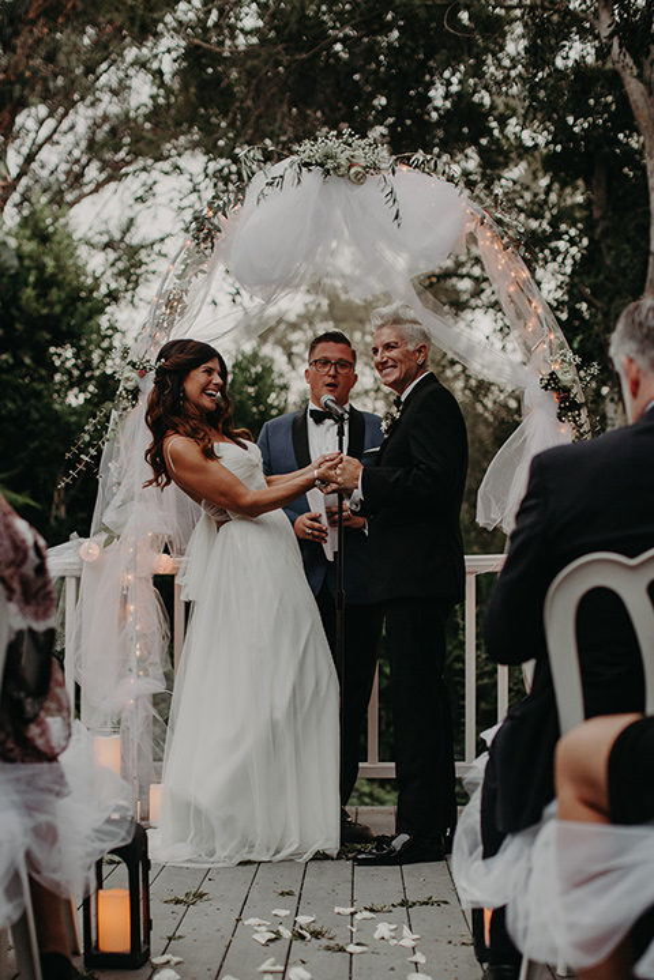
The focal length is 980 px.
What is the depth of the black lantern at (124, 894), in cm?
223.2
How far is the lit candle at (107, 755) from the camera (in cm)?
353.1
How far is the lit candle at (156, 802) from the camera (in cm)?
370.1
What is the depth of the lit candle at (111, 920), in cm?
224.0
